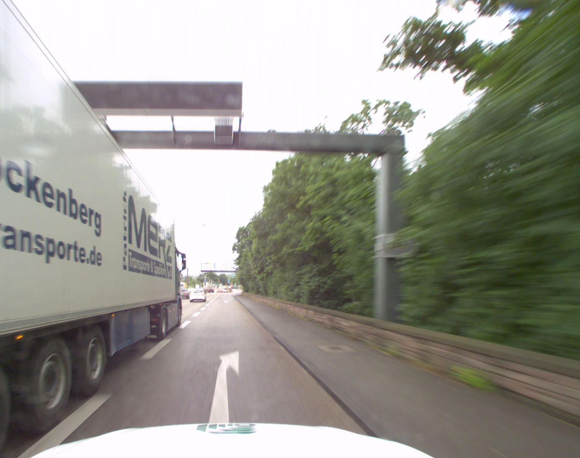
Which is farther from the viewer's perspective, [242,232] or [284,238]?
[242,232]

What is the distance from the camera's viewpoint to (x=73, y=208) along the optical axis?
404cm

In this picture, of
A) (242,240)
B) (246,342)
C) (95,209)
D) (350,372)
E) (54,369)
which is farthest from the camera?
(242,240)

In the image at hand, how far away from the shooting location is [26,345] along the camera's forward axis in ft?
9.75

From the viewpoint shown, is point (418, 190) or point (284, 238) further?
point (284, 238)

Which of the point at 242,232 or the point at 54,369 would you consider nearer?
the point at 54,369

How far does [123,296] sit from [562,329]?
20.7 ft

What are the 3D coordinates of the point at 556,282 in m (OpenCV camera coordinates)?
(3.41, 0.75, 5.45)

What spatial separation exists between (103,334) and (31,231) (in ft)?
8.58

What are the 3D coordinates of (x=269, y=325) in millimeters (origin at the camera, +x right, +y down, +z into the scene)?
(-783, 3548, 13271)

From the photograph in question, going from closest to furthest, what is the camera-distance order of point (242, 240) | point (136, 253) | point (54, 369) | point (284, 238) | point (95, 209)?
1. point (54, 369)
2. point (95, 209)
3. point (136, 253)
4. point (284, 238)
5. point (242, 240)

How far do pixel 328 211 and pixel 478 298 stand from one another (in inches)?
355

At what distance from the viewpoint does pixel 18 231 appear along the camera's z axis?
2.80 metres

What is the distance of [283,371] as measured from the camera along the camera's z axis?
20.6ft

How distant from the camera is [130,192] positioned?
679 centimetres

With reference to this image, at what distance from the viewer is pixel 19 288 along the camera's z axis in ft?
8.99

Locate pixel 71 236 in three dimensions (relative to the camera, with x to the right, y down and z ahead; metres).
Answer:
(-2.57, 0.06, 3.91)

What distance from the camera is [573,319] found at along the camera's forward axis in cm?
481

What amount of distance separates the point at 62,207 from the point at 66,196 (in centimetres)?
13

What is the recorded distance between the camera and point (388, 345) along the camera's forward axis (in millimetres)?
7951

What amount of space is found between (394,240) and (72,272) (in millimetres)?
7799

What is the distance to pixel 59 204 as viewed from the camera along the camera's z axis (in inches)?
144

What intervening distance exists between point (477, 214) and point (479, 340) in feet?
7.06
